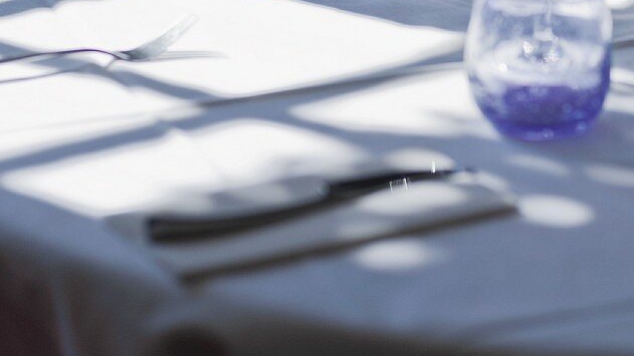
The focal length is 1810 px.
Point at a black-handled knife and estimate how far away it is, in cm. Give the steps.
Pixel: (279, 203)
Edges: (147, 232), (469, 169)
Apparent size = √((469 - 147)² + (232 - 169)²) = 328 px
Physical size ≈ 16.6 cm
Depth = focal length × physical size / apparent size = 1810 × 16.6 / 328 = 91.6 cm
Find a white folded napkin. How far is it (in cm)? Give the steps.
Pixel: (320, 225)
Edges: (114, 228), (511, 199)
Apparent size = √((511 - 114)² + (228 - 199)²) = 398 px
Physical size ≈ 20.1 cm
Depth = focal length × physical size / apparent size = 1810 × 20.1 / 398 = 91.4 cm
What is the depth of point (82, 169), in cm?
97.2
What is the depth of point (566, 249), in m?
0.90
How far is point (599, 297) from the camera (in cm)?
86.7
